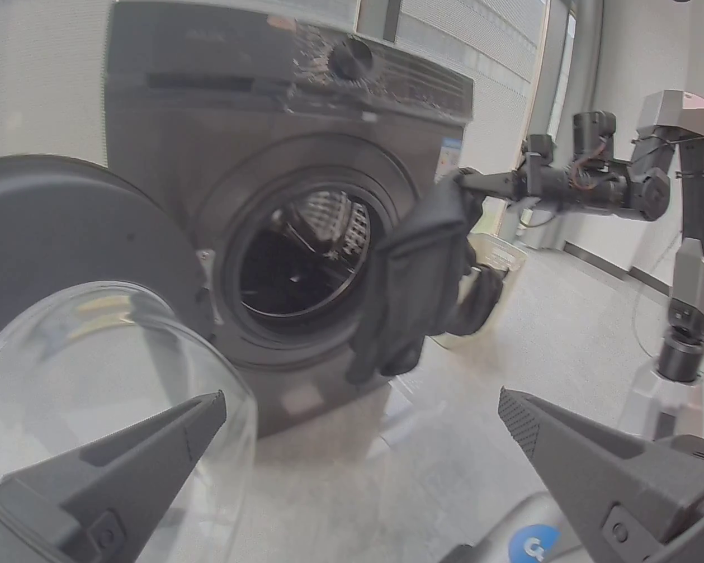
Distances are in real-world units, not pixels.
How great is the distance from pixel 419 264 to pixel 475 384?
717 millimetres

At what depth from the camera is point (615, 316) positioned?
1384mm

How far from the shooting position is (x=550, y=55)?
135.8 centimetres

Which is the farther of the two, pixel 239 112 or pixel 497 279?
pixel 497 279

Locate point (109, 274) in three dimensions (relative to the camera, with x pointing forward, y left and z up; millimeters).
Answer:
(182, 184, 1)

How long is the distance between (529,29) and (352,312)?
6.851ft

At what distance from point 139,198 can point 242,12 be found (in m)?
0.244

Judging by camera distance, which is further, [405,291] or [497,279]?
[497,279]

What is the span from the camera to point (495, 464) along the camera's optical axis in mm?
674

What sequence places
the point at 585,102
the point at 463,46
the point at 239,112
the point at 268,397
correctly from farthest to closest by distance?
the point at 585,102 > the point at 463,46 > the point at 268,397 > the point at 239,112

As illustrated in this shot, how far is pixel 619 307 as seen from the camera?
147.8 cm

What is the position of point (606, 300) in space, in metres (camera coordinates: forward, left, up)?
(1.539, -1.671, -0.168)

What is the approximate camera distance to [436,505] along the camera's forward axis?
0.579m

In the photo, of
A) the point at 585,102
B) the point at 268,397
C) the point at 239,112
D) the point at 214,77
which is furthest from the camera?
the point at 585,102

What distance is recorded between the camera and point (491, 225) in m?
2.076

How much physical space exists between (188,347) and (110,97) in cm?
27.2

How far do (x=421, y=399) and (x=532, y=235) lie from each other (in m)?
1.802

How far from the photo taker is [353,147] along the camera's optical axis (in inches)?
16.07

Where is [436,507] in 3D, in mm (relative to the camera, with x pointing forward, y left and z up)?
(577, -194, -535)

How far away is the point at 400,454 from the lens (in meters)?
0.696

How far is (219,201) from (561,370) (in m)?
1.282

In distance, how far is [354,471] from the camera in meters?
0.643
